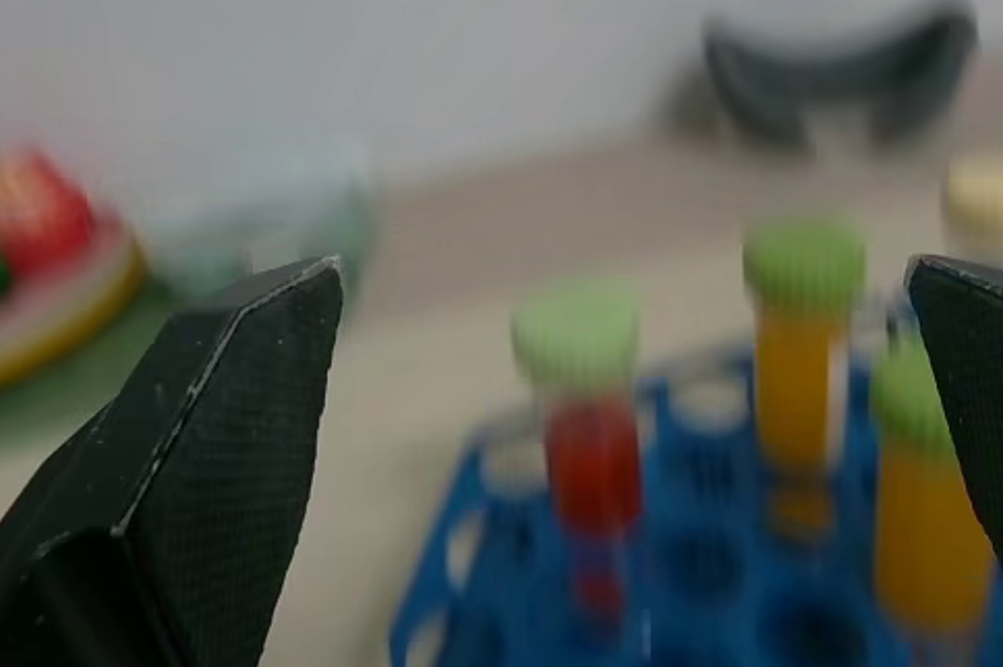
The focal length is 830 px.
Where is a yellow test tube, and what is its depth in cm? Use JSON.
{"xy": [803, 264], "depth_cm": 22.4}
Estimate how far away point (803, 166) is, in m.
0.542
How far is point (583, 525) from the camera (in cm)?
24.0
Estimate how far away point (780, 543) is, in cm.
23.0
